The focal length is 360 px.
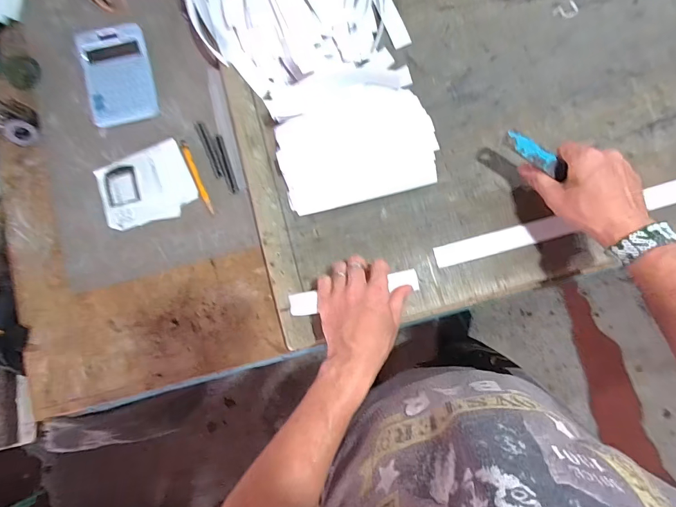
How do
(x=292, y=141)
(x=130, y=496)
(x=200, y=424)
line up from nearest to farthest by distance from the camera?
(x=292, y=141)
(x=200, y=424)
(x=130, y=496)

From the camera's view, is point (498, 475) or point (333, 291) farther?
point (333, 291)

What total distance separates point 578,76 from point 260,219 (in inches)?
18.80

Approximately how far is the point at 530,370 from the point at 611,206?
103.8 centimetres

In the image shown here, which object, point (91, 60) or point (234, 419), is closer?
point (91, 60)

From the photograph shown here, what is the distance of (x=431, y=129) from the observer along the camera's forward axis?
0.484 meters

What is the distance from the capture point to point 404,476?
11.04 inches

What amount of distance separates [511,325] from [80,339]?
1.216m

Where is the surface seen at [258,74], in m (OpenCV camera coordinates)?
(-0.111, -0.251, 0.509)

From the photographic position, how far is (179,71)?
549 millimetres

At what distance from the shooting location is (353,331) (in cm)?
39.0

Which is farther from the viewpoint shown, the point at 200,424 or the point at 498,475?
the point at 200,424

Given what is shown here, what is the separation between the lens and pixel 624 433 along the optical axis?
1147 millimetres

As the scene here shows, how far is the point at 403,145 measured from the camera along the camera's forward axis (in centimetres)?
48.8

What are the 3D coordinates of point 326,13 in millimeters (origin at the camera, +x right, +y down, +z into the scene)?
(-14, -299, 452)

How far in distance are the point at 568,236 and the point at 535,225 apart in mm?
41

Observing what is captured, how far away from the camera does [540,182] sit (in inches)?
16.74

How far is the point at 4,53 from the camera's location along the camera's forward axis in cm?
56.2

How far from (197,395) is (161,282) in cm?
47.5

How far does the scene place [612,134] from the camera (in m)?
0.486

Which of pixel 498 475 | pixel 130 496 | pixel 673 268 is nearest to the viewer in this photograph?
pixel 498 475

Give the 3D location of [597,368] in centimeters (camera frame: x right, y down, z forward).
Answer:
(86.3, 38.2, 120.7)

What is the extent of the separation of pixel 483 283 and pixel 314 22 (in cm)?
39.0
